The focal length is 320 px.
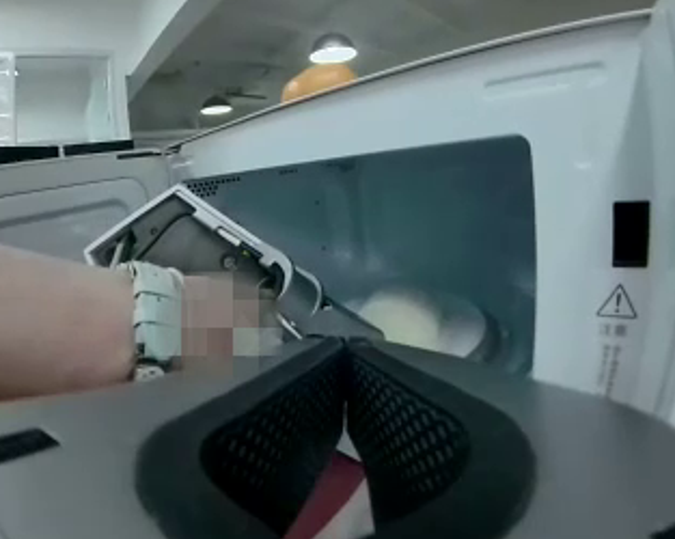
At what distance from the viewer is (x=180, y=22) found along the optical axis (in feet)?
5.632

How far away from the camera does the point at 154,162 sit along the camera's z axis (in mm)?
259

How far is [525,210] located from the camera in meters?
0.327

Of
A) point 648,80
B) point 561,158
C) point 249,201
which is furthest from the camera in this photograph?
point 249,201

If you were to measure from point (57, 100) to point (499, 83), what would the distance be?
377.6cm

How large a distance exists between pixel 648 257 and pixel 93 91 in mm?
3826

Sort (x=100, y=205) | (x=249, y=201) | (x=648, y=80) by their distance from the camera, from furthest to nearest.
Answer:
(x=249, y=201) > (x=100, y=205) > (x=648, y=80)

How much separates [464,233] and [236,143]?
0.298 meters

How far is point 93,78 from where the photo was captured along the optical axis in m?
2.389

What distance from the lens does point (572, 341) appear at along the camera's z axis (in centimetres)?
10.9

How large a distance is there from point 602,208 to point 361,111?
0.105 metres

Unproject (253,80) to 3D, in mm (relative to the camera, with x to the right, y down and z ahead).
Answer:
(-1602, -3374, 5177)

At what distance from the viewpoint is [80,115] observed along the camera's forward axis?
246.9 cm

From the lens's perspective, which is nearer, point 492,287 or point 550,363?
point 550,363

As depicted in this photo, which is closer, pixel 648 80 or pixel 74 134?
pixel 648 80

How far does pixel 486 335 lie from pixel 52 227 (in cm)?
37.7

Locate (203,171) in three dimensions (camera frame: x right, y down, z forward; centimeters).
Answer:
(-11.1, -7.6, 24.7)

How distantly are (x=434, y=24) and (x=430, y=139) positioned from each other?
5767 mm

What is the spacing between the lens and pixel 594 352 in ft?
0.344

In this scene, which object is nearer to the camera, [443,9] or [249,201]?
[249,201]

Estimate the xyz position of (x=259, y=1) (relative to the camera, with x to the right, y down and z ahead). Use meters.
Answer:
(-0.963, -3.034, 2.884)

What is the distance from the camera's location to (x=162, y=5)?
1751 mm

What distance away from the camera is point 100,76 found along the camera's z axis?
2391 millimetres
